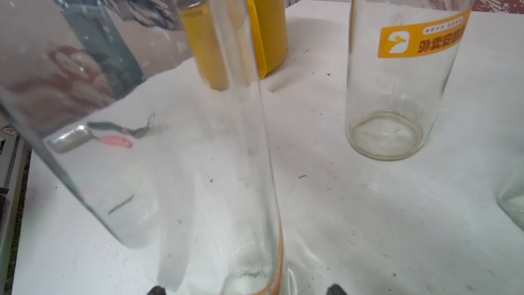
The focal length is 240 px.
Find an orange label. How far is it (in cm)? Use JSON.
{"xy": [422, 39], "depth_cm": 15.3}
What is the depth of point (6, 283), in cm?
24.6
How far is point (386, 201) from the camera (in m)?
0.204
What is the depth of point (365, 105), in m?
0.204
